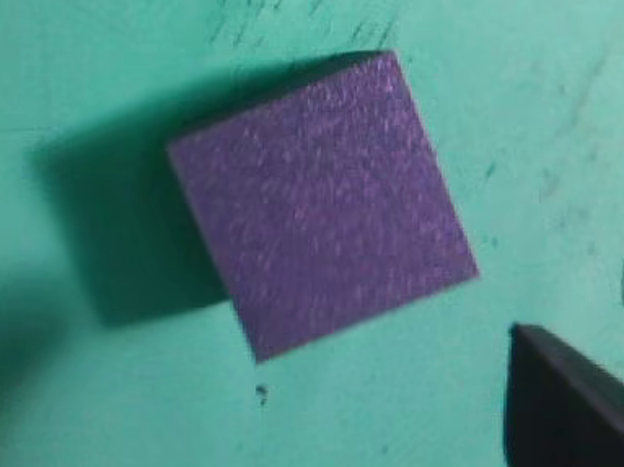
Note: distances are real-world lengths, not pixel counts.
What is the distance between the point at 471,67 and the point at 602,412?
0.15 metres

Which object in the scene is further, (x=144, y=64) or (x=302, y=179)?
(x=144, y=64)

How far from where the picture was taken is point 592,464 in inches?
3.87

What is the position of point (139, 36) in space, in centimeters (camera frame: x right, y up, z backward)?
(-4.9, 5.6, -21.9)

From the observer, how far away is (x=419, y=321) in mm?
247

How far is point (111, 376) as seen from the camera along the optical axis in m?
0.24

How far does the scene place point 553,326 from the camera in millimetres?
250

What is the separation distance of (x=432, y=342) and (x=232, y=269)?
0.09 m

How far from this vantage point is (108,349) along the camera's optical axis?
23.9 centimetres

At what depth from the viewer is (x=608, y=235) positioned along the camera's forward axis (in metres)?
0.25

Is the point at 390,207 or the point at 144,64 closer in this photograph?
the point at 390,207

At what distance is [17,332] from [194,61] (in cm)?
9.6

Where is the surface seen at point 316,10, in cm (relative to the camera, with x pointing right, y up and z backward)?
(0.2, 6.3, -22.1)

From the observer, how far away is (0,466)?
243 millimetres

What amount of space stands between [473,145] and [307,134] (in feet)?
0.25

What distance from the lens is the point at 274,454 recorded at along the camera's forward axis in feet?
0.82

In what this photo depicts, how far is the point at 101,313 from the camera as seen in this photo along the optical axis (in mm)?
236

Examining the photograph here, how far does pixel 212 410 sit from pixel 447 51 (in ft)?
0.42

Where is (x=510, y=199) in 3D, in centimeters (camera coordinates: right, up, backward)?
(5.8, 1.0, -24.2)

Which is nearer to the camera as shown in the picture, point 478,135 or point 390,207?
point 390,207
